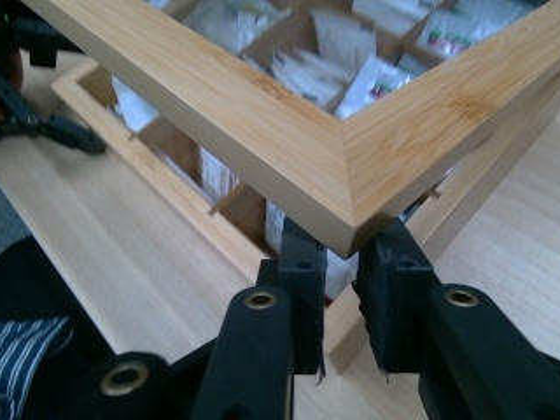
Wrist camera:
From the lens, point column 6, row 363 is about 272 mm away.
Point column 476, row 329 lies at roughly 58 mm from the camera.
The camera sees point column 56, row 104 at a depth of 345 mm.
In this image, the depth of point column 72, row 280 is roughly 256 mm.
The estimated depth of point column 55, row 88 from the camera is 235 mm.
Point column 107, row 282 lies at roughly 250 mm from the camera.
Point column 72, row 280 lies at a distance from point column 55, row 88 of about 120 mm.
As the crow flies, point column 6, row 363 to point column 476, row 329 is 317 mm.
